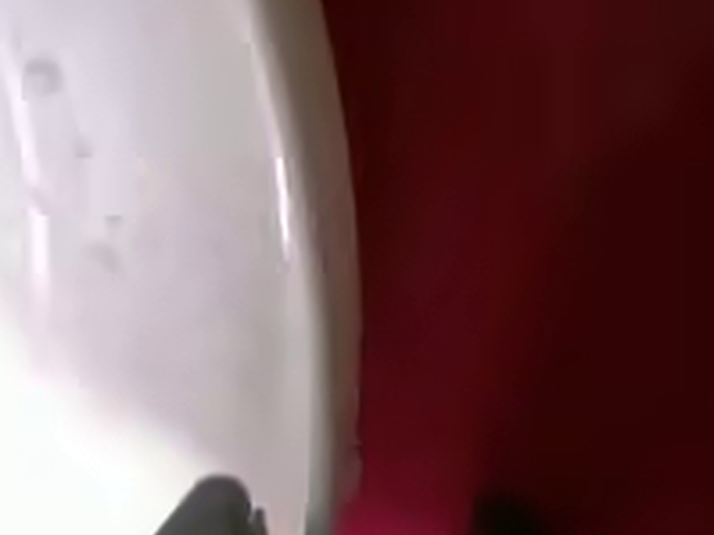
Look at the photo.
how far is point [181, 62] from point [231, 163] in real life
0.9 cm.
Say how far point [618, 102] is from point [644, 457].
2.7 cm.
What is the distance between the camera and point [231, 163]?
9.6 cm.
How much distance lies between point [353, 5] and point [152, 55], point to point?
1.8 cm.
